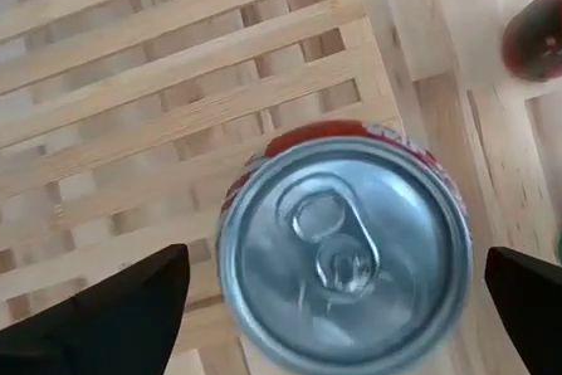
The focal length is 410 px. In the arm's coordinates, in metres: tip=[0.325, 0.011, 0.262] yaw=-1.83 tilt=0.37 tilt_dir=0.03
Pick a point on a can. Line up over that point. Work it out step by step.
Can: at (340, 254)
Spot straight below the gripper: (349, 260)
Error right in the picture: about -0.001 m
Error up in the picture: about 0.005 m
Picture right, in the arm's axes = (cos(yaw), sin(yaw)) = (cos(-1.83), sin(-1.83)) = (-0.256, -0.967)
Picture up, in the arm's axes = (-sin(yaw), cos(yaw)) = (0.967, -0.256)
Move = error right * picture right + error up * picture up = -0.001 * (-0.256, -0.967) + 0.005 * (0.967, -0.256) = (0.005, 0.000) m
Target = tip + move = (0.325, 0.011) + (0.005, 0.000) = (0.330, 0.011) m
Distance to move = sqrt(0.005^2 + 0.000^2) = 0.005 m
Already lined up (within 0.02 m)? 0.005 < 0.02, so yes
